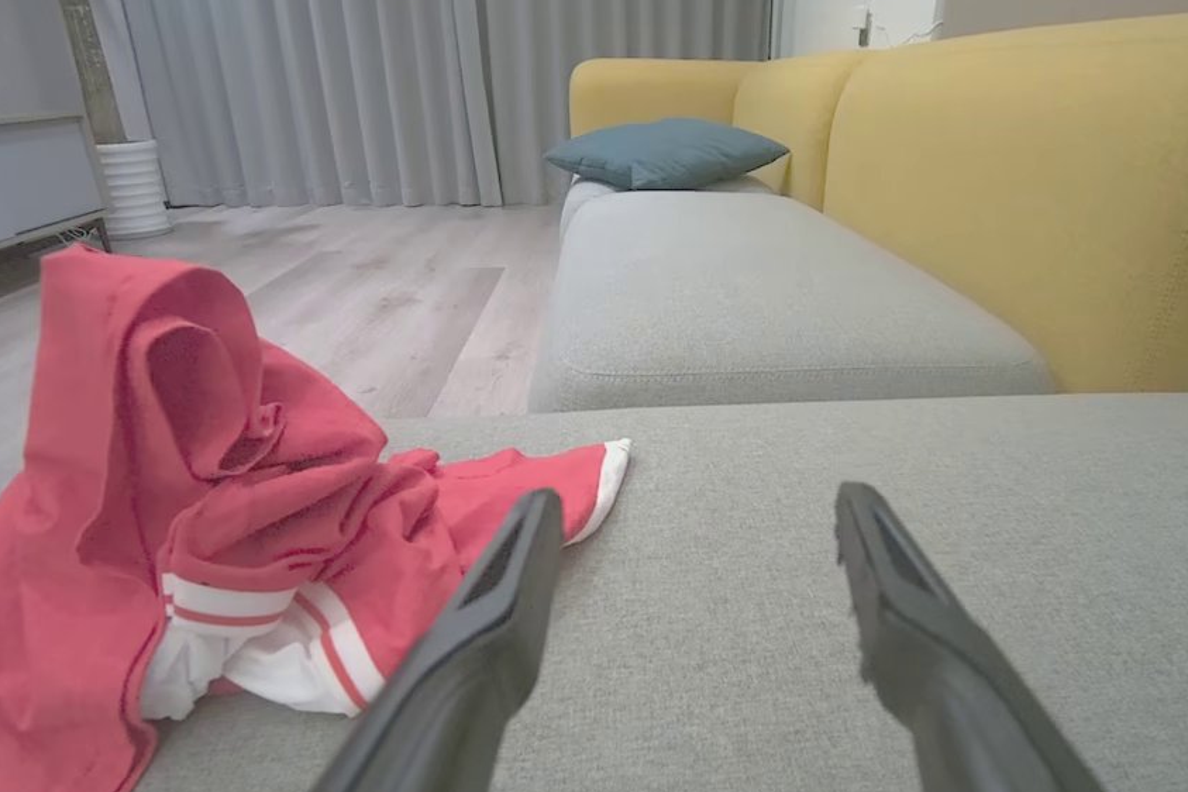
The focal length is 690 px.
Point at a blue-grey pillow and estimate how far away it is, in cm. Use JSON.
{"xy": [672, 154], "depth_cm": 165.9}
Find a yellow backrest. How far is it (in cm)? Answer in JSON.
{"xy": [1161, 179], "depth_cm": 63.6}
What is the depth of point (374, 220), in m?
3.12
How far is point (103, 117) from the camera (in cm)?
263.2
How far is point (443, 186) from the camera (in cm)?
349.5
